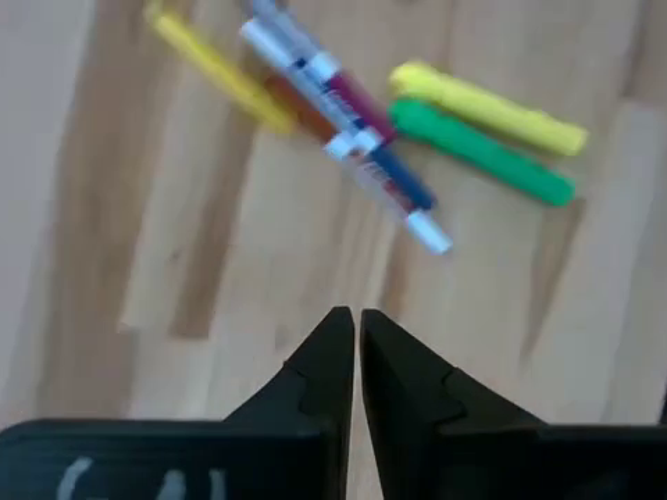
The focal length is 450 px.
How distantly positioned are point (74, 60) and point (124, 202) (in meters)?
0.070

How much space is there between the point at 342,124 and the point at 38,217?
0.156m

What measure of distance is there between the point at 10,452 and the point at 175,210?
0.202m

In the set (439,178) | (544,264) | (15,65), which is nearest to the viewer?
(15,65)

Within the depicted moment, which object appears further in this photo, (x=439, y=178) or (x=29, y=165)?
(x=439, y=178)

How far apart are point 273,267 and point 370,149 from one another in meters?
0.082

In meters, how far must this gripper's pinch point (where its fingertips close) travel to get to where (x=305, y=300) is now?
0.138

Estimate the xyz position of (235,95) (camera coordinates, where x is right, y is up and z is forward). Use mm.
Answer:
(-49, 78, 226)

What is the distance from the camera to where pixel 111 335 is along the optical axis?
21.9 cm

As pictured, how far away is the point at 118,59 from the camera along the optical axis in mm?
215

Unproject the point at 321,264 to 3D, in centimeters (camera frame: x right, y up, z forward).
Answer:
(-0.7, -0.8, 24.7)

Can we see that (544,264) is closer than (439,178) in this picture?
No

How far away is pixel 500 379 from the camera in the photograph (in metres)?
0.282

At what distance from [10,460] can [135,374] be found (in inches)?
8.19

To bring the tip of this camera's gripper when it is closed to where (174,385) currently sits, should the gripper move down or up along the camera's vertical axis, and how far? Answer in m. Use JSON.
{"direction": "down", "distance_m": 0.049}

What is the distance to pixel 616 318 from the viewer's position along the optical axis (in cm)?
30.6

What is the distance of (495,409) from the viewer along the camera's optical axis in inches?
2.44

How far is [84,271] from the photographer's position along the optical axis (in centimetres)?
21.4

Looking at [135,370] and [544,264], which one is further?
[544,264]

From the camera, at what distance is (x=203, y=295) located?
23.0cm

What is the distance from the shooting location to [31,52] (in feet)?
0.670

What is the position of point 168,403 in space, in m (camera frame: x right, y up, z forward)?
(-0.085, -0.079, 0.228)

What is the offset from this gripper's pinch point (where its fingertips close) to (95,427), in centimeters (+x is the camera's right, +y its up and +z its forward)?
(-2.6, 0.7, -7.6)

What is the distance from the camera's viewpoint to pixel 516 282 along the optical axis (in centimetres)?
28.2

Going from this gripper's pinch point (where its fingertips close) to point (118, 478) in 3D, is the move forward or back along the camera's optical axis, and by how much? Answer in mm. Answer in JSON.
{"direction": "back", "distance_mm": 75}

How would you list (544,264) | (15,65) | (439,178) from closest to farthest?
(15,65), (439,178), (544,264)
